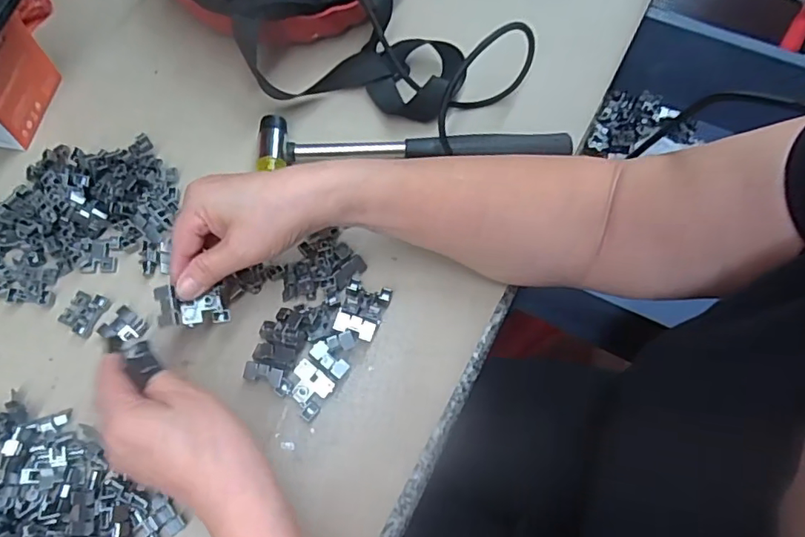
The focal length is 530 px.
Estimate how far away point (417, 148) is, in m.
0.421
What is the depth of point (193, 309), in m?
0.349
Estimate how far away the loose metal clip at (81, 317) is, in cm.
39.5
